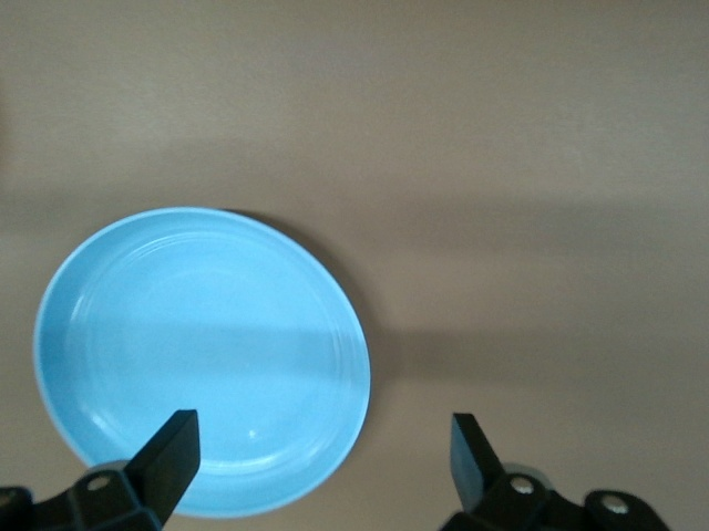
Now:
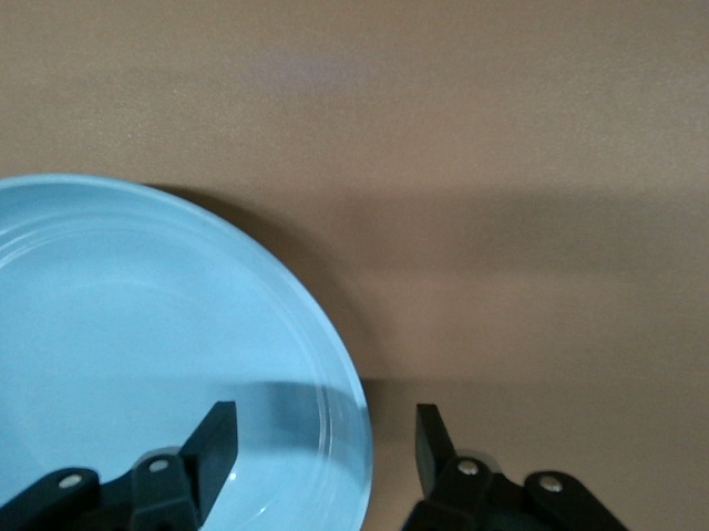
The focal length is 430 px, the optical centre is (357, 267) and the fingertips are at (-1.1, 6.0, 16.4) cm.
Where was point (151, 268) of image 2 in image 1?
[228, 262]
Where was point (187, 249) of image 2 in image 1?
[252, 250]
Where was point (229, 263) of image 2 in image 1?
[279, 259]
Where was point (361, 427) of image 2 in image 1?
[362, 361]
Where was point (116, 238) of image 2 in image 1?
[207, 244]
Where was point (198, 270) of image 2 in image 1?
[259, 263]
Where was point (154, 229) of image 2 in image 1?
[231, 238]
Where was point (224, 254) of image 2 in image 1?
[277, 253]
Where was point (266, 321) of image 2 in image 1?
[301, 294]
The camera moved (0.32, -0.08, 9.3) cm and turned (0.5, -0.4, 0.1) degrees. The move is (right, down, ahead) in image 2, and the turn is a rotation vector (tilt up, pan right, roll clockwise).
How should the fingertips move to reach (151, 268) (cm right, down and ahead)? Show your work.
Same point in image 1: (228, 262)
Lens distortion: small
Corrected for the turn = (228, 262) rotated by (-0.5, 0.4, -0.1) degrees = (231, 266)
Parallax in x = 231 - 151 = 80 px
Pixels from centre = 231 - 357 = -126 px
Depth = (focal length · move right - pixels from centre · move ahead) / parallax = (430 · 0.32 - (-126) · 9.3) / 80 = (137.6 - (-1171.8)) / 80 = 1309.4 / 80 = 16.4 cm
Right of the camera = (x - centre x) · depth / focal length = (151 - 357) · 16.4 / 430 = -7.9 cm
Down from the camera = (y - centre y) · depth / focal length = (268 - 267) · 16.4 / 430 = 0.0 cm
From the fingertips = (right, down, depth) - fingertips = (-7.9, 0.0, 16.4) - (-1.1, 6.0, 16.4) = (-6.8, -6.0, 0.0) cm
Between the fingers? no
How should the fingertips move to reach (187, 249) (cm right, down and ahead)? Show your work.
Same point in image 1: (252, 250)
Lens distortion: small
Corrected for the turn = (252, 250) rotated by (-0.5, 0.4, -0.1) degrees = (255, 254)
Parallax in x = 255 - 187 = 68 px
Pixels from centre = 255 - 357 = -102 px
Depth = (focal length · move right - pixels from centre · move ahead) / parallax = (430 · 0.32 - (-102) · 9.3) / 68 = (137.6 - (-948.6)) / 68 = 1086.2 / 68 = 16.0 cm
Right of the camera = (x - centre x) · depth / focal length = (187 - 357) · 16.0 / 430 = -6.3 cm
Down from the camera = (y - centre y) · depth / focal length = (249 - 267) · 16.0 / 430 = -0.7 cm
From the fingertips = (right, down, depth) - fingertips = (-6.3, -0.7, 16.0) - (-1.1, 6.0, 16.4) = (-5.2, -6.7, -0.4) cm
Between the fingers? no
